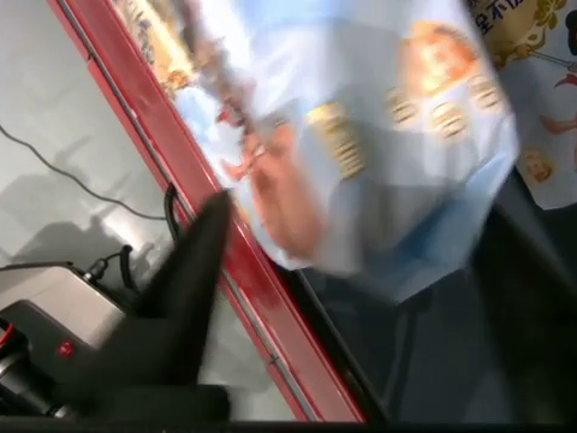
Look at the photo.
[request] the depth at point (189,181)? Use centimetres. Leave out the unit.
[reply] 21.5
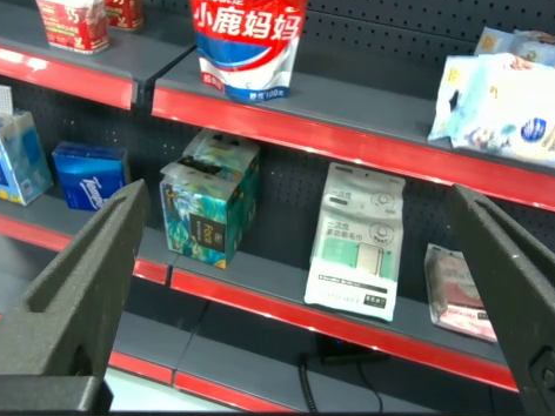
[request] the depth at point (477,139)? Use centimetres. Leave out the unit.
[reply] 47.7
